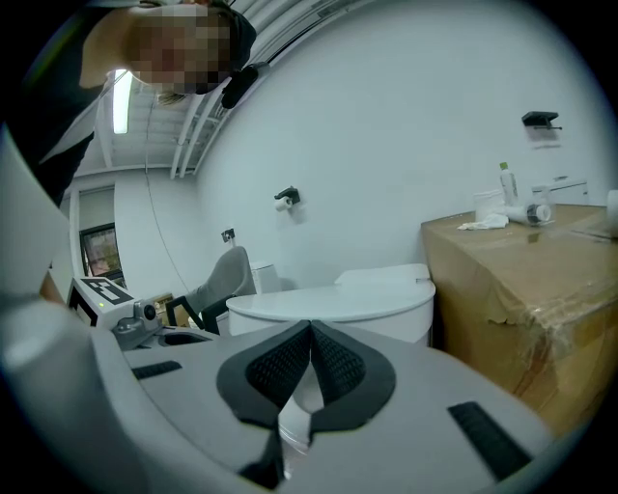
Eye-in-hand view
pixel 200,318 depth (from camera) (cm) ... 61
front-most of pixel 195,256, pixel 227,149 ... pixel 227,149
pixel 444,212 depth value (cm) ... 57
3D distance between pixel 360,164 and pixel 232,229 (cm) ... 162
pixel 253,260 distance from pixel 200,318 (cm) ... 100
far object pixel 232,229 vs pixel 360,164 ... pixel 232,229
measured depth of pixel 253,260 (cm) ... 158
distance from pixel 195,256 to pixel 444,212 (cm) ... 311
